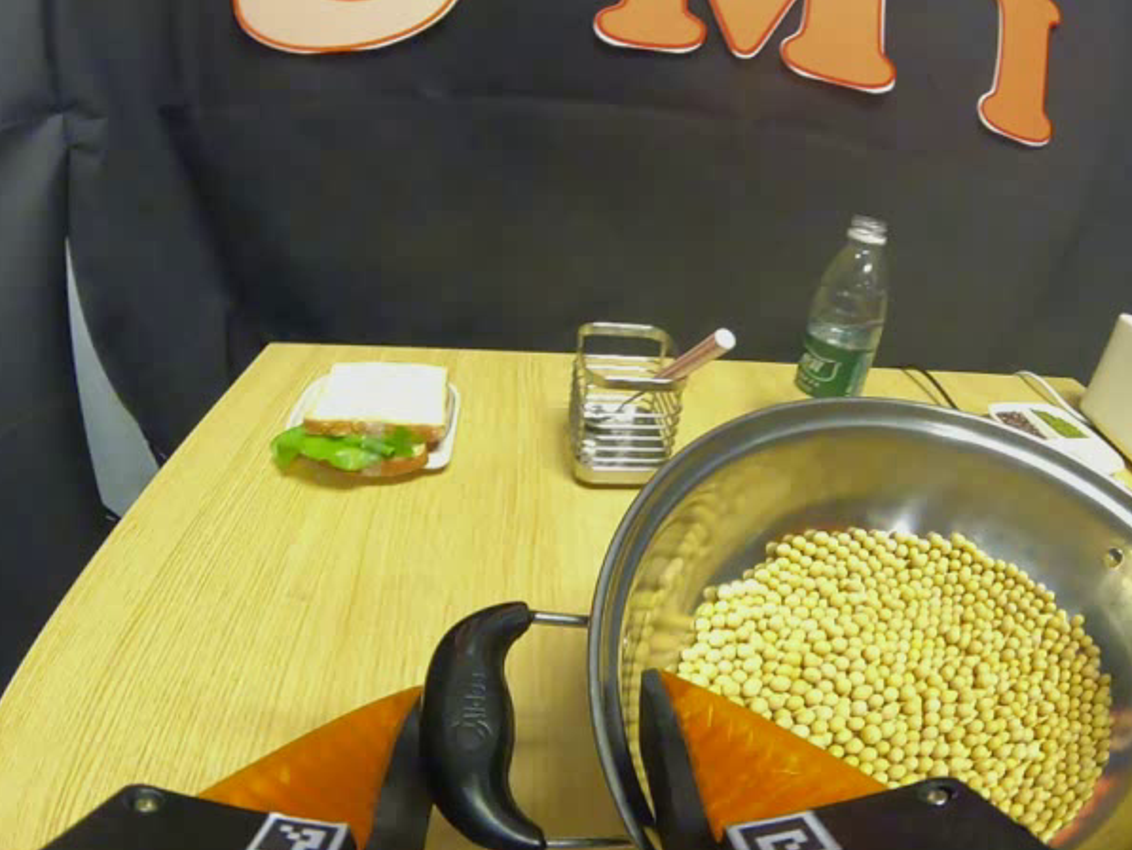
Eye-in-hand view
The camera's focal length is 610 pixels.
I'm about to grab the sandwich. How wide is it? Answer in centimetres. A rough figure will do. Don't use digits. eleven centimetres
